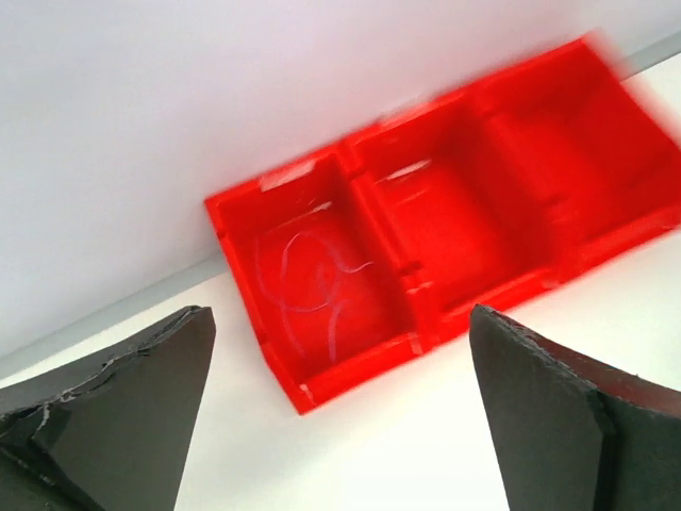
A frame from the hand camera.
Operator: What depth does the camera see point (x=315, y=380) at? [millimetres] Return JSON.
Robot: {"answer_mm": 345}
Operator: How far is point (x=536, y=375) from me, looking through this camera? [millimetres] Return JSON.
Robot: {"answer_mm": 96}
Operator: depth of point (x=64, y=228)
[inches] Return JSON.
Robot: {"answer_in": 12.6}
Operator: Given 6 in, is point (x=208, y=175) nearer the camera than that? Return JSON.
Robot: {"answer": false}
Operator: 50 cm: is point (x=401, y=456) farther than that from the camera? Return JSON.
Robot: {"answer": false}
